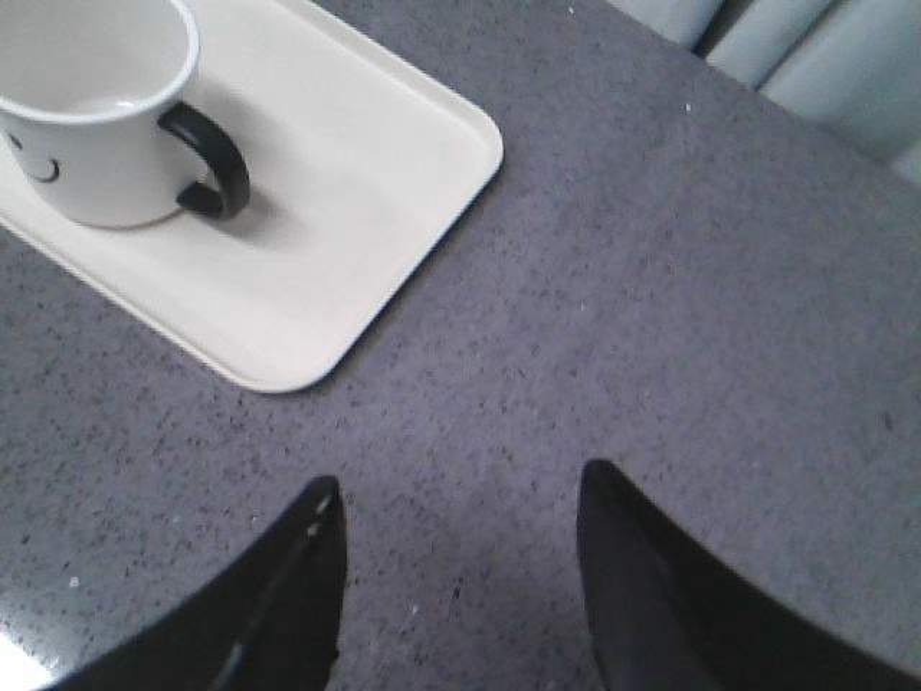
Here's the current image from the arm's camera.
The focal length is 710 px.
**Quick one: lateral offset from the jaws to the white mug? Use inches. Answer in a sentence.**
Laterally, the white mug lies away from the gripper tips by 5.7 in left.

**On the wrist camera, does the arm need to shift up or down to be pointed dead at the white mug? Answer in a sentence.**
From the wrist cam's viewpoint, getting the tool on the white mug means going up.

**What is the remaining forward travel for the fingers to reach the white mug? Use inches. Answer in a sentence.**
The axial distance from the jaws to the white mug is 7.7 in.

